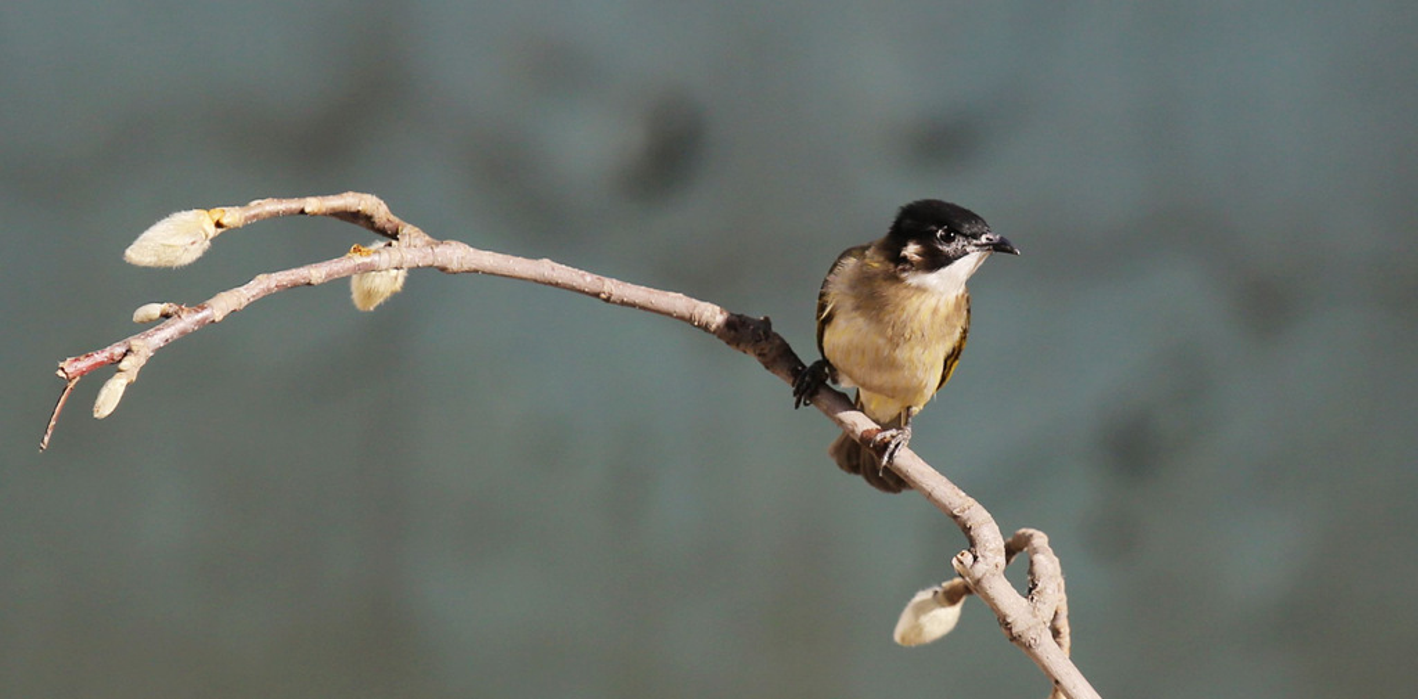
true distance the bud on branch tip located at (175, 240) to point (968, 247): 39.1 centimeters
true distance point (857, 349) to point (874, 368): 1.4 centimeters
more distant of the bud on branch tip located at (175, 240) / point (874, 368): point (874, 368)
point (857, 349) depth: 88.7 centimeters
